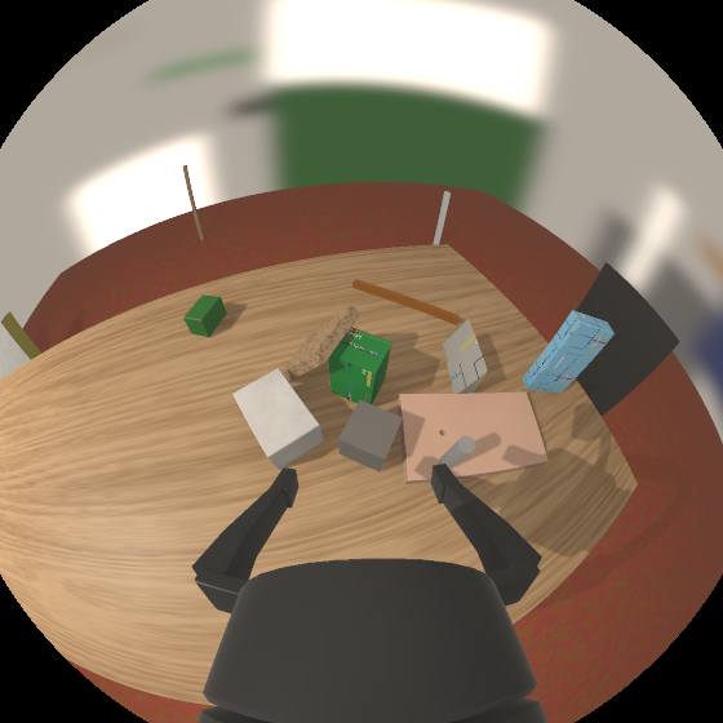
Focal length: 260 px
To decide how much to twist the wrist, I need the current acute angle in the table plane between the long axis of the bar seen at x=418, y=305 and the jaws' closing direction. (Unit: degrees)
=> 27
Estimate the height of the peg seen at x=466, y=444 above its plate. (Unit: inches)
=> 1.8
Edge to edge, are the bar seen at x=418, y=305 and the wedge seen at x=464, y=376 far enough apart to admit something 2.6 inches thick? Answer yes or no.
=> No
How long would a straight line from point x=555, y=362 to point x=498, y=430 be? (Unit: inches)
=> 4.2
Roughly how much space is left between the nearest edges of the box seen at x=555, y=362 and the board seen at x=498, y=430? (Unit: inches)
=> 0.8
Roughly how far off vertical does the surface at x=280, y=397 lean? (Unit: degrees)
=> 90
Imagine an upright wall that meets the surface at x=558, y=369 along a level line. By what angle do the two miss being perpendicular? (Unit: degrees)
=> 90
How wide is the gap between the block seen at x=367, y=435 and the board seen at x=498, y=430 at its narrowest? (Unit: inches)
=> 0.2
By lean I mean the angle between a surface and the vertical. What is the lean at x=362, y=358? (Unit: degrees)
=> 90
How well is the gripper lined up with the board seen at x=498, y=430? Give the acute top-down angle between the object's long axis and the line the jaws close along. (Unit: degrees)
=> 0
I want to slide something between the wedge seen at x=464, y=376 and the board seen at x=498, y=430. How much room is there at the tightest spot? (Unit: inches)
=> 0.2
